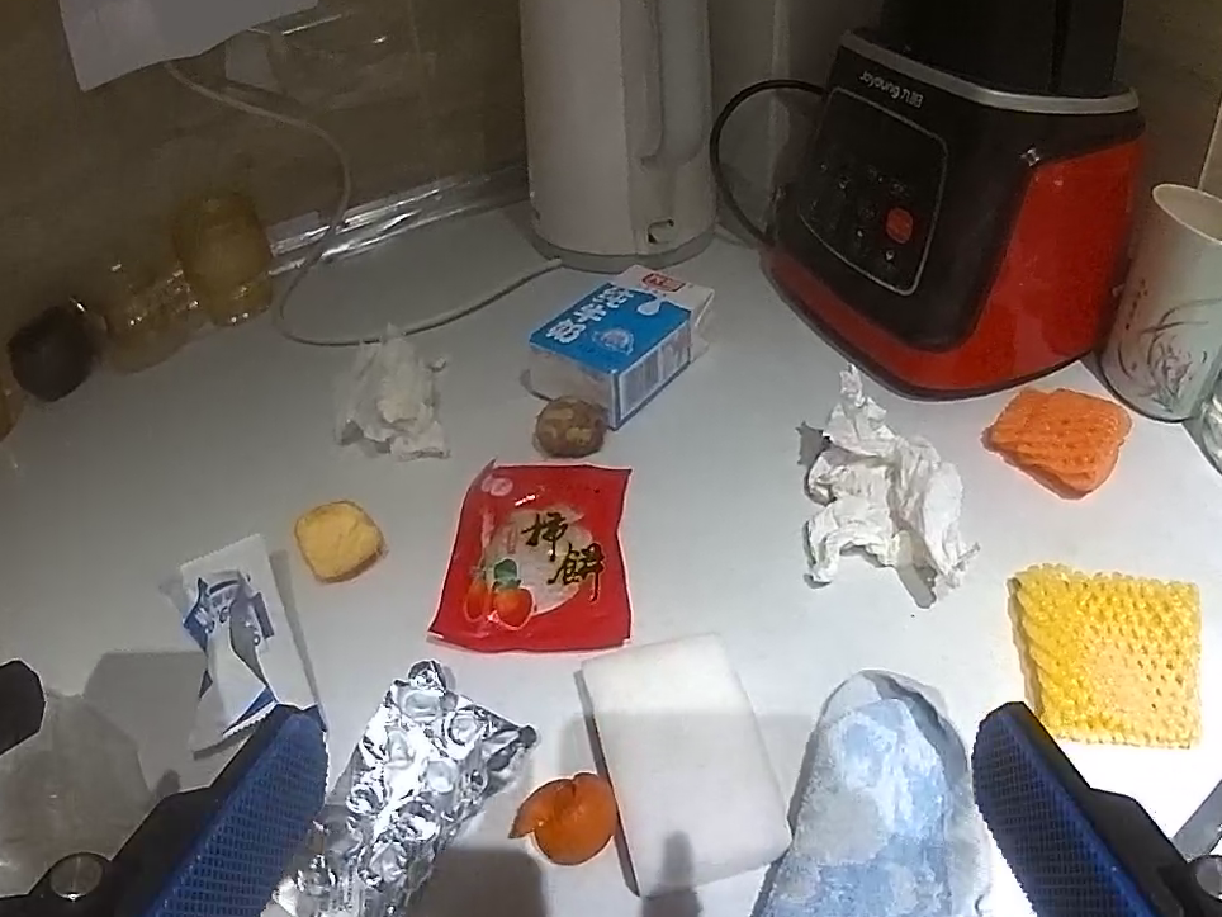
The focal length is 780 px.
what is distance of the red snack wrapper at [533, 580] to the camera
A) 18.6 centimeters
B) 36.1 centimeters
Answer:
B) 36.1 centimeters
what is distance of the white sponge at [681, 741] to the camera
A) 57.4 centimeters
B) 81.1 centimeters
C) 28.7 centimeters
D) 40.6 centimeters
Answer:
C) 28.7 centimeters
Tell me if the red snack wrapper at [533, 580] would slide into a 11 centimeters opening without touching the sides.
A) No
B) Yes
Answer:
B) Yes
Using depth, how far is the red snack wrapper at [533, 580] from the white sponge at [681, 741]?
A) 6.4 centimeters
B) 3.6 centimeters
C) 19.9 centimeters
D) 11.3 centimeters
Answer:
D) 11.3 centimeters
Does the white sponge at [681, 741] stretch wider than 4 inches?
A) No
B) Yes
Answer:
A) No
